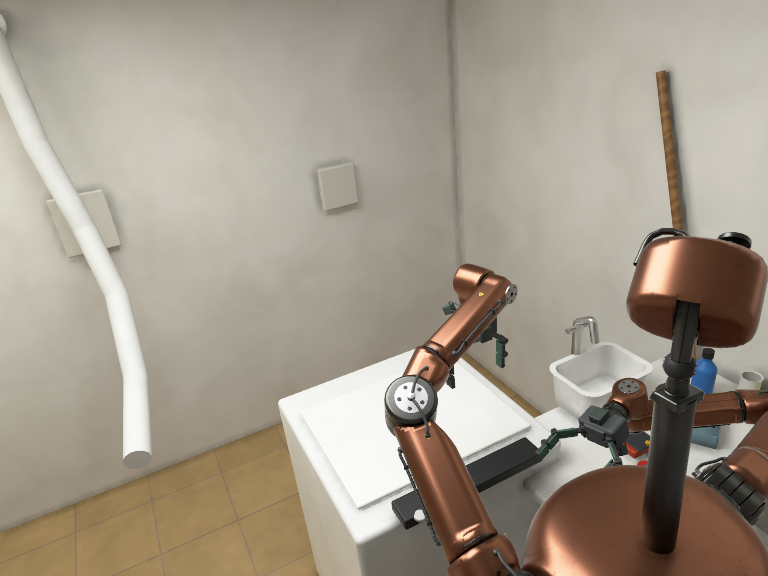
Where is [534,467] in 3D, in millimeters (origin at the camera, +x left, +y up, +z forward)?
(-448, -535, 1668)

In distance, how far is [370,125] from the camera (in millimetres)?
2876

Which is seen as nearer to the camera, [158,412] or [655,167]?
[655,167]

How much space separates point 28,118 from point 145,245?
702 millimetres

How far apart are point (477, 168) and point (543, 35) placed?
824 millimetres

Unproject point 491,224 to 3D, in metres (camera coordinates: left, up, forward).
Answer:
(-0.589, 0.348, 3.065)

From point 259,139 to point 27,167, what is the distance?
0.96 meters

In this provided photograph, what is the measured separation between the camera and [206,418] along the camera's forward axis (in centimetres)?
307.4

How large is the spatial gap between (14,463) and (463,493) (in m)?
2.63

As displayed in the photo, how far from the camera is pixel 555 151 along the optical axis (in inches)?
96.97

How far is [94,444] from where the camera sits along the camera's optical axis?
9.300 ft

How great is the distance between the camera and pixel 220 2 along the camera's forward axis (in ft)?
7.75

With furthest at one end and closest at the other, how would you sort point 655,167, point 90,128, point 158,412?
point 158,412, point 90,128, point 655,167

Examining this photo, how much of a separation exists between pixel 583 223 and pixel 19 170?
2.35m

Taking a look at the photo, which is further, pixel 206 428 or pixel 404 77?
pixel 206 428

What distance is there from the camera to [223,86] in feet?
8.17

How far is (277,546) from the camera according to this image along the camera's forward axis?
100.34 inches

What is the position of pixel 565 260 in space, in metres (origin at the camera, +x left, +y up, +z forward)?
(-0.847, 0.128, 2.611)

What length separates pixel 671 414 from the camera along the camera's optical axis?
75.1 cm

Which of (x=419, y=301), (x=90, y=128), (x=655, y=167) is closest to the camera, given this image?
(x=655, y=167)

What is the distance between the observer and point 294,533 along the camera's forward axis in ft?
8.54

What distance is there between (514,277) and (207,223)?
1.60 meters

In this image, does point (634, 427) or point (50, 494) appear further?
point (50, 494)
